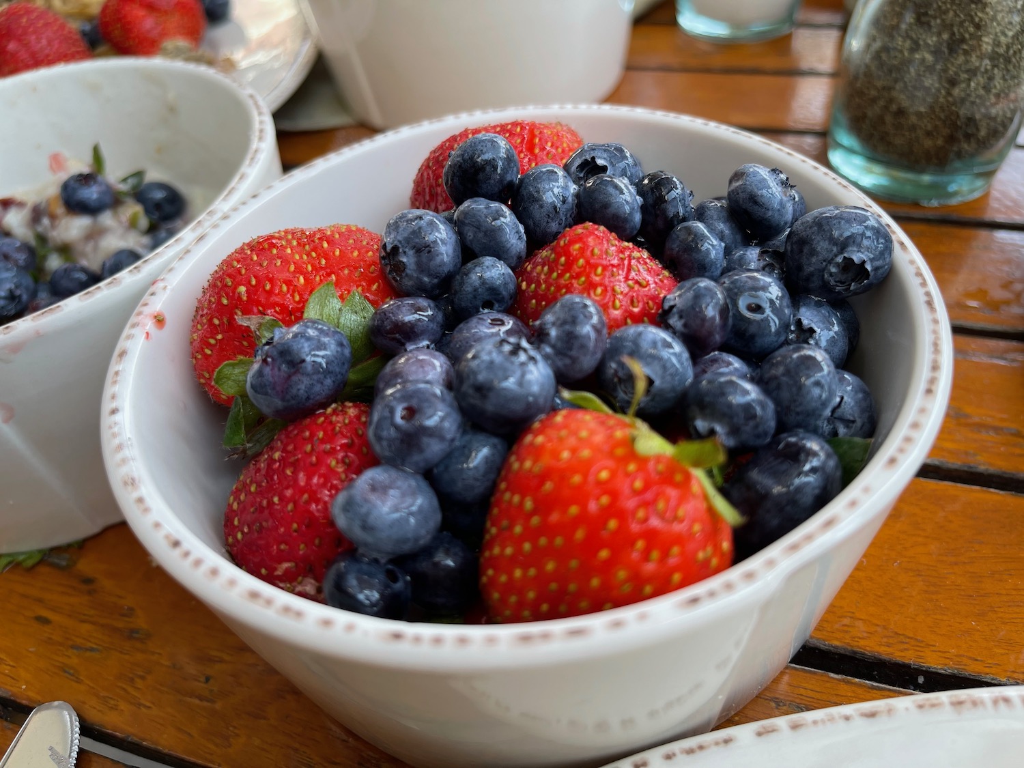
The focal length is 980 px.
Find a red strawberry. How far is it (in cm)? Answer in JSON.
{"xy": [593, 522], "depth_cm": 14.3}
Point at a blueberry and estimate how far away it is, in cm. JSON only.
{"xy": [781, 489], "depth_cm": 14.8}
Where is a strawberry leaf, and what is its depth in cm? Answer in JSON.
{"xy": [358, 325], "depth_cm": 18.3}
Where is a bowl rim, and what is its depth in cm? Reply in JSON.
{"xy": [544, 633], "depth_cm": 12.8}
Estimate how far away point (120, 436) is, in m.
0.17
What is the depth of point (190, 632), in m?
0.20
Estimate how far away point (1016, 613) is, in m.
0.19
